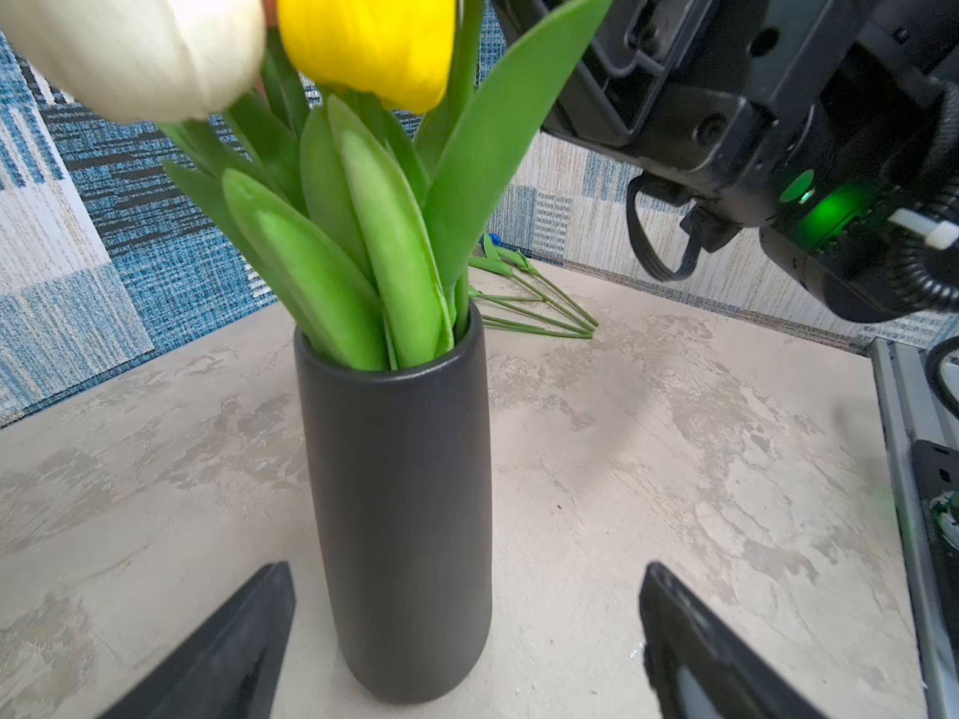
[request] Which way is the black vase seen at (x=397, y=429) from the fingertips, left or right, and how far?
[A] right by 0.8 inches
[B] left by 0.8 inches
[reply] B
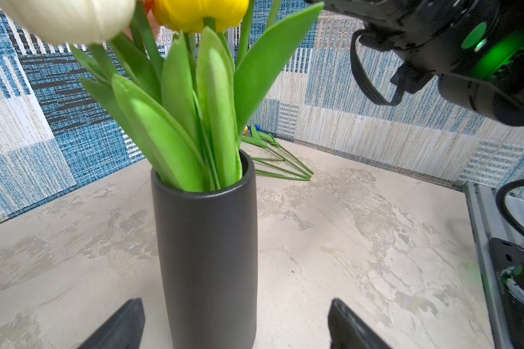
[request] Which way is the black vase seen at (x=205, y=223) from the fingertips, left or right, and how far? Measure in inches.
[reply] Left by 0.6 inches.
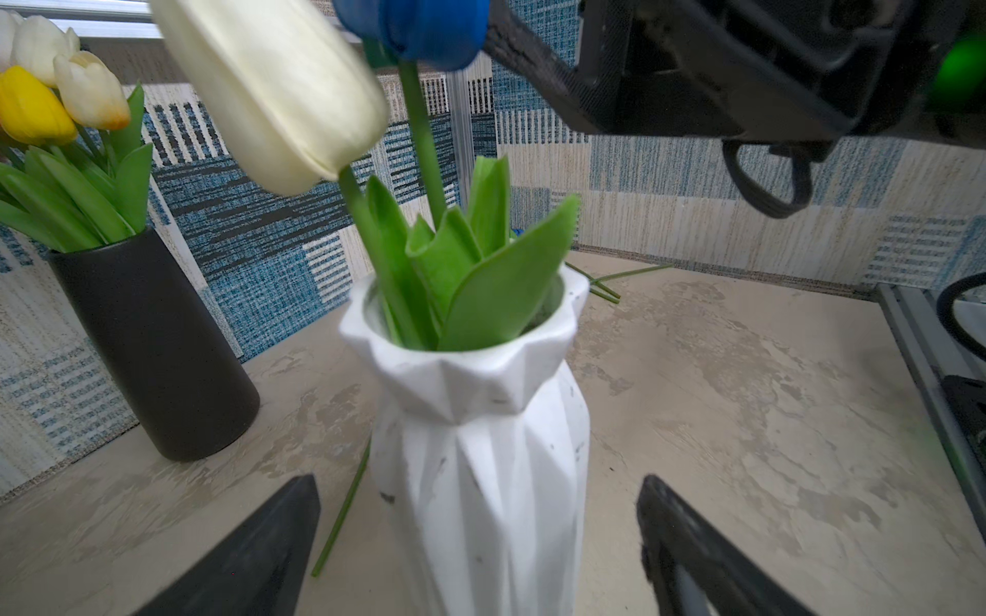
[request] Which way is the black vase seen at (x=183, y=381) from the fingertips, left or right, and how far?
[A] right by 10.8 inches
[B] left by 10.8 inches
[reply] B
